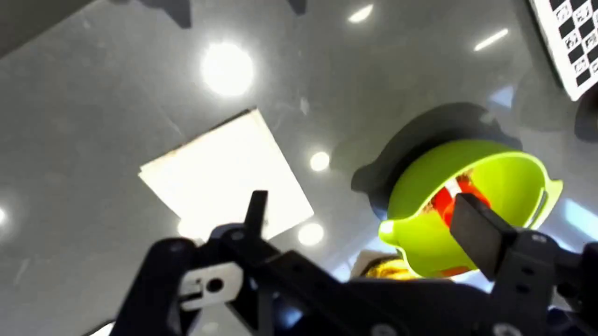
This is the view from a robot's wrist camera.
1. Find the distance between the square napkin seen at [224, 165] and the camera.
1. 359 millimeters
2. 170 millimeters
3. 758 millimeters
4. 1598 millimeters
1
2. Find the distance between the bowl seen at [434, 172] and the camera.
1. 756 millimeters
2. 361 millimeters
2
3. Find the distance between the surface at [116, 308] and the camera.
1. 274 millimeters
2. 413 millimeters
2
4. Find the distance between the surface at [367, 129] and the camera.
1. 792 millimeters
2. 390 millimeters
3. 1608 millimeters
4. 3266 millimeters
2
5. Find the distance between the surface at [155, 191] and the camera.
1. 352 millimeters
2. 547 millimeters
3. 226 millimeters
1
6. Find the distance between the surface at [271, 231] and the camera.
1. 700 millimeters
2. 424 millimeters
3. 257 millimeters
2
